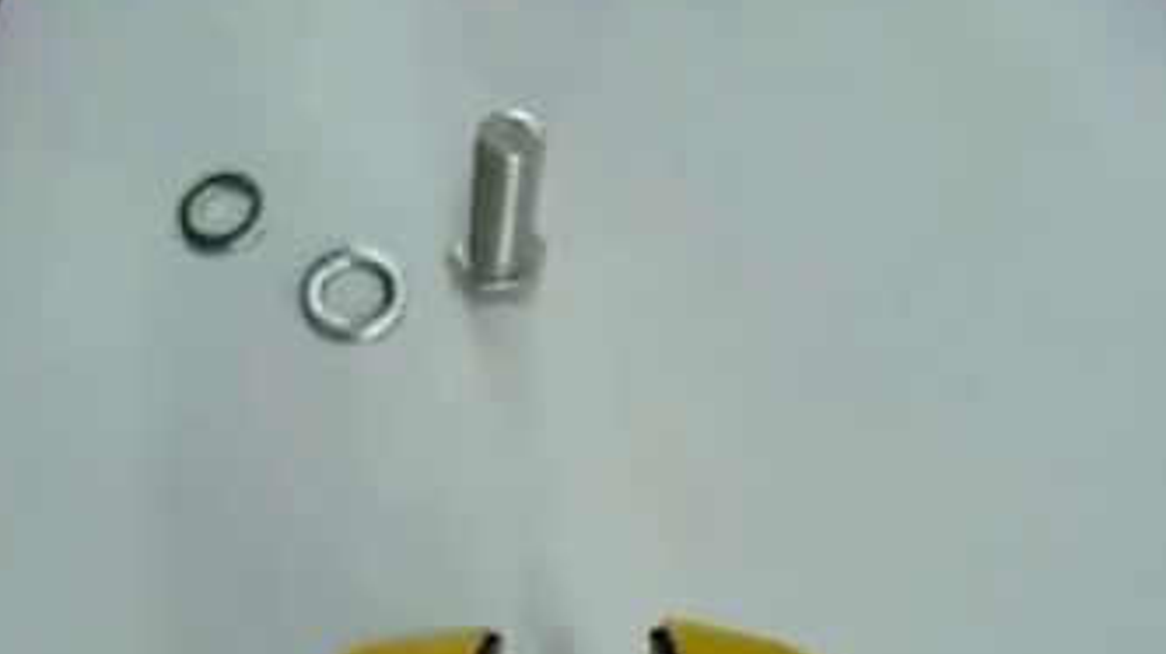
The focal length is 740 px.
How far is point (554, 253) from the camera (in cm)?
26.2
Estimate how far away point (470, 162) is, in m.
0.28
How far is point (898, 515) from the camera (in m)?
0.22
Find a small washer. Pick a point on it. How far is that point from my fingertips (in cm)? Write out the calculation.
Where the fingertips would meet: pixel (568, 643), depth ≈ 12.5 cm
Small washer: pixel (351, 327), depth ≈ 23.7 cm
Forward = object depth - fingertip depth = 23.7 - 12.5 = 11.2 cm
Right of the fingertips ≈ -6.7 cm
Down from the fingertips ≈ -5.4 cm
Straight-line distance = √(forward² + right² + down²) = √(11.2² + (-6.7)² + (-5.4)²) = 14.1 cm
